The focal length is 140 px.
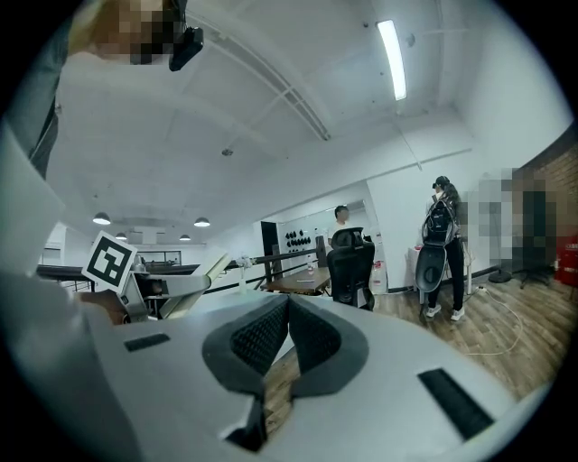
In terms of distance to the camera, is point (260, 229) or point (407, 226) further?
point (260, 229)

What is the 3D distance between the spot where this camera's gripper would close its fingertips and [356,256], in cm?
106.4

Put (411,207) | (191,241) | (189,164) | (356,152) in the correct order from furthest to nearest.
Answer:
1. (191,241)
2. (189,164)
3. (356,152)
4. (411,207)

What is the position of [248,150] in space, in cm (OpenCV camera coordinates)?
(-93.9, -186.2, 288.0)

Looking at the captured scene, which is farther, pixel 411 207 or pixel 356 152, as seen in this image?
pixel 356 152

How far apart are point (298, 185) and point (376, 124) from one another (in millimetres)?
2120

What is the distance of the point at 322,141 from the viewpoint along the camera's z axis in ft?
8.950

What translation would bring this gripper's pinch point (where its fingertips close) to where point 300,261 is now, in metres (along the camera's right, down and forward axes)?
(0.418, 1.092, 4.654)

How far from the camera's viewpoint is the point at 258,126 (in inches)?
91.01

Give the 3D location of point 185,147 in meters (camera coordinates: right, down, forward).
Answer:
(-2.172, -1.724, 2.208)

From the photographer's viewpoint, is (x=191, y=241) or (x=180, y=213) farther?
(x=191, y=241)

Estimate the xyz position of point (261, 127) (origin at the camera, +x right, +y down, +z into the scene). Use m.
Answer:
(-0.547, -2.040, 2.337)

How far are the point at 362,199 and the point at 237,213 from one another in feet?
13.096

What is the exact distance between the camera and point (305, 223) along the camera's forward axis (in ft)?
16.268

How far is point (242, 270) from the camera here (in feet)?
3.203

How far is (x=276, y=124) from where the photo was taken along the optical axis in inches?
91.46

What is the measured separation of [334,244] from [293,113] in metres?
2.510

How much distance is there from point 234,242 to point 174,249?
3.283 metres

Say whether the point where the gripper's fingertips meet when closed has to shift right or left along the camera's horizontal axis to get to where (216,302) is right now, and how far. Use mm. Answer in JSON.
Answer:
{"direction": "left", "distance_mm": 479}

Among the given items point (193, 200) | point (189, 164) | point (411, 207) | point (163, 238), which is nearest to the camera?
point (411, 207)

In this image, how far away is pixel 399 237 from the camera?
1932 millimetres

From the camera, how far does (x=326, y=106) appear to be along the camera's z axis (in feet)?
6.178

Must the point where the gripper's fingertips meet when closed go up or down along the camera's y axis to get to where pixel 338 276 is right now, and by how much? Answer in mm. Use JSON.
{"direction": "down", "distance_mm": 313}

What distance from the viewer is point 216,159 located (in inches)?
111.37

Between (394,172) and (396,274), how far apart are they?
179.2cm

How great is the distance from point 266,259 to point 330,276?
0.760 m

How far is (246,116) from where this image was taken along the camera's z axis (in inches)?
80.86
